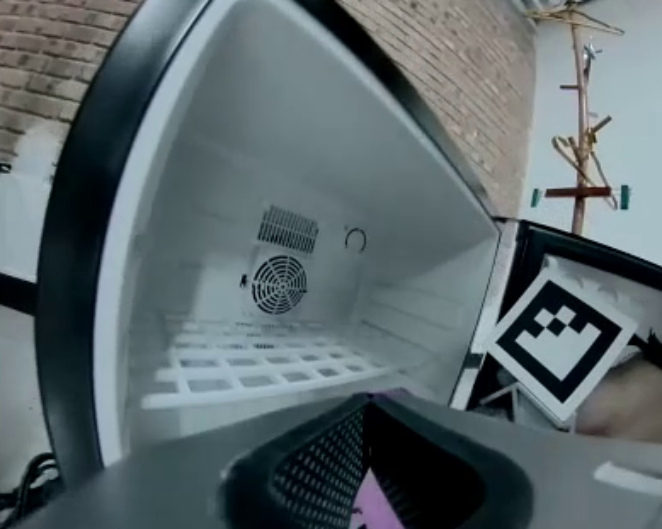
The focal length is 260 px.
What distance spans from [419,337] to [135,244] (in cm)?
36.1

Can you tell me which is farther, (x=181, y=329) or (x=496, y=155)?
(x=496, y=155)

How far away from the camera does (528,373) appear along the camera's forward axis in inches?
9.90

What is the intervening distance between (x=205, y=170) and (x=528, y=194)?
159.4cm

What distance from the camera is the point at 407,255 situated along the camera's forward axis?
39.4 centimetres

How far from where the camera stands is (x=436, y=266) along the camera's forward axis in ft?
1.171

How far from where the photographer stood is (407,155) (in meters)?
0.185

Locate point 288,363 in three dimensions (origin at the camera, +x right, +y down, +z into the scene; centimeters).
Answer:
(-4.0, 8.9, 22.4)

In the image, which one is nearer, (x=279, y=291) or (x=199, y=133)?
(x=199, y=133)

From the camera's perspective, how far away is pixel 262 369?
199 mm

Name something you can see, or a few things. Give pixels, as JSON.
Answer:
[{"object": "black cable", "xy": [4, 502]}, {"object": "purple cloth", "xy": [380, 516]}]

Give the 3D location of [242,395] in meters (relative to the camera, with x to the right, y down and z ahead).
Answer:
(-0.059, 0.084, 0.155)

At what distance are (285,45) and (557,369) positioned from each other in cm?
41.6

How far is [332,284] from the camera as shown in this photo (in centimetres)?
40.9

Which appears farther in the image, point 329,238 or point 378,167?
point 329,238

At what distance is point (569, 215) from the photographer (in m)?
0.967

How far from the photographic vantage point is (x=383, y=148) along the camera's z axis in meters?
0.187

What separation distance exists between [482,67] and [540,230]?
1307mm
